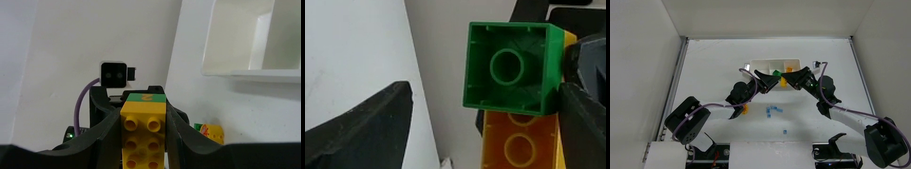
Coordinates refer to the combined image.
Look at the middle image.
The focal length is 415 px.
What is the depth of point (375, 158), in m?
0.11
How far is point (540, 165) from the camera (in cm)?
16.1
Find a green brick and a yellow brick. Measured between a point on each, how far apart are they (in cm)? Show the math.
Green brick: at (506, 69), depth ≈ 15.8 cm
Yellow brick: at (525, 150), depth ≈ 16.3 cm
Gap in the image plane ≈ 3.3 cm
Depth gap = 16.3 − 15.8 = 0.5 cm
Total distance = √(gap in the image plane² + depth gap²) = √(3.3² + 0.5²) = 3.3 cm
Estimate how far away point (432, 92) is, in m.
0.75
